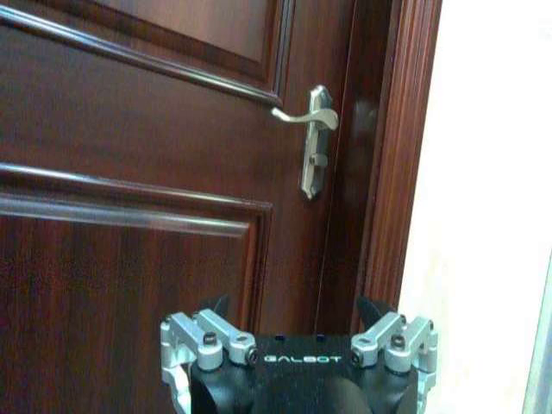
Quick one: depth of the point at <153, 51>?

Roughly 40.1 centimeters.

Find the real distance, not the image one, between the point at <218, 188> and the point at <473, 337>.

Roughly 55.8 centimeters.

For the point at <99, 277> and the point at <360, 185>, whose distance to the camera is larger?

The point at <360, 185>.

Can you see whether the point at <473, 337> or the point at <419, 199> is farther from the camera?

The point at <473, 337>.

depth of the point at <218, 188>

Roughly 44.7 centimeters.

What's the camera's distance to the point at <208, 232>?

Roughly 44.8 centimeters.

